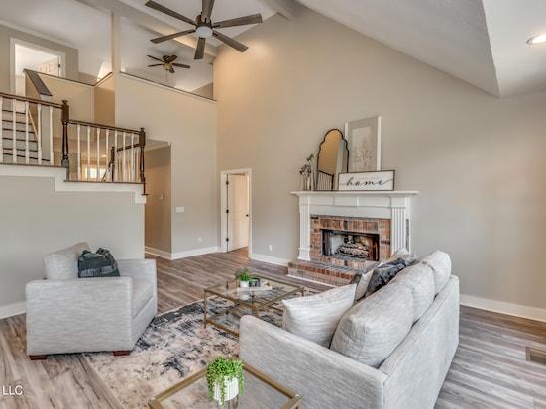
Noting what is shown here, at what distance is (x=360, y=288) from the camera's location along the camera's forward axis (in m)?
2.38

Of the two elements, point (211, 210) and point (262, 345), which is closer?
point (262, 345)

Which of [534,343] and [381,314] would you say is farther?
[534,343]

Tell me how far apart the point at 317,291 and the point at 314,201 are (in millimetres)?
1695

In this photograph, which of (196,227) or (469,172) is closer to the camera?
(469,172)

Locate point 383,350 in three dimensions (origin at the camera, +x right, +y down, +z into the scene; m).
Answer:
(0.52, 0.69, 1.42)

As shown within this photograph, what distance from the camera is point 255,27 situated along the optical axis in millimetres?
6351

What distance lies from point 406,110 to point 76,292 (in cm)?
472

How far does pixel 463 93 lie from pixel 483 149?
30.7 inches

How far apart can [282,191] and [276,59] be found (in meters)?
2.72

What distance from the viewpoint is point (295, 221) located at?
576 centimetres

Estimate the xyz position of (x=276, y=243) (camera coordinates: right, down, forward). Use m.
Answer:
(0.07, 0.81, 6.09)

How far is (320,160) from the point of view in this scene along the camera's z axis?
5324 millimetres

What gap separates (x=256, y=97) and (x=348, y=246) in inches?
145

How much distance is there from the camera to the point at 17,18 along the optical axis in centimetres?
564

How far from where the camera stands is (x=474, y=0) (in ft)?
5.64

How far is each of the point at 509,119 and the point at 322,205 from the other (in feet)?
9.01

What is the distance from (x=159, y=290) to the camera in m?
4.27

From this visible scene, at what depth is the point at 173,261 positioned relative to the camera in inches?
241

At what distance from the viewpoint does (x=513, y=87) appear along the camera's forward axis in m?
3.38

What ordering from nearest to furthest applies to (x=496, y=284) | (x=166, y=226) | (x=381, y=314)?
(x=381, y=314) → (x=496, y=284) → (x=166, y=226)

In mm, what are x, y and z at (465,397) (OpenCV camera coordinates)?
(1383, 1399, 2199)

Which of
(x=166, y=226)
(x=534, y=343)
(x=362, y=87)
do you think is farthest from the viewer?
(x=166, y=226)
